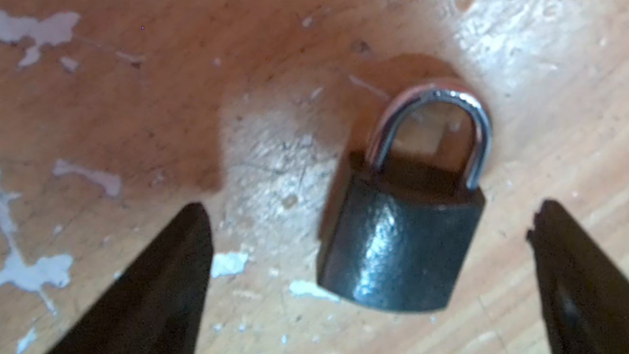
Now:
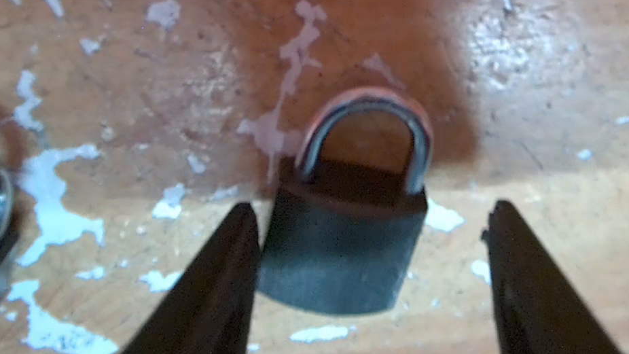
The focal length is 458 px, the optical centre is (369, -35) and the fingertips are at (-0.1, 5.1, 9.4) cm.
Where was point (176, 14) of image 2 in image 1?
out of view
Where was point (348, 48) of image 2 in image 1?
[31, 169]
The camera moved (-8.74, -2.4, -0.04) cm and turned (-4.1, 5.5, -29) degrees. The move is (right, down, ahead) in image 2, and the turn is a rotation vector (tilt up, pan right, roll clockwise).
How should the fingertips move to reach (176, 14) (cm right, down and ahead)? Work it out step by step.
Same point in image 1: out of view, so can't triangulate
Depth by eye: about 8.9 cm
Right of the camera = (x - centre x) * depth / focal length = (176 - 369) * 8.9 / 458 = -3.8 cm
Down from the camera = (y - centre y) * depth / focal length = (14 - (-35)) * 8.9 / 458 = 1.0 cm
Offset = (right, down, depth) - fingertips = (-3.8, 1.0, 8.9) - (-0.1, 5.1, 9.4) = (-3.7, -4.1, -0.5) cm
Would closing now pinch that exact spot? no
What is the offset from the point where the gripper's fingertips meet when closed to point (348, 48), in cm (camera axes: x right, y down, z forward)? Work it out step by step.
Same point in image 1: (31, 169)
Lens distortion: small
With the camera's turn undone = (31, 169) rotated by (4.1, -5.5, 29) degrees = (-90, -64)
Shift in x = -90 - 348 = -438 px
Pixels from centre = -90 - 369 = -459 px
Depth = (focal length * move right - pixels from centre * move ahead) / shift = (458 * (-8.74) - (-459) * (-0.04)) / (-438) = (-4002.92 - 18.36) / (-438) = -4021.28 / (-438) = 9.2 cm
Right of the camera = (x - centre x) * depth / focal length = (348 - 369) * 9.2 / 458 = -0.4 cm
Down from the camera = (y - centre y) * depth / focal length = (48 - (-35)) * 9.2 / 458 = 1.7 cm
Offset = (right, down, depth) - fingertips = (-0.4, 1.7, 9.2) - (-0.1, 5.1, 9.4) = (-0.3, -3.4, -0.2) cm
Would closing now pinch that exact spot? no
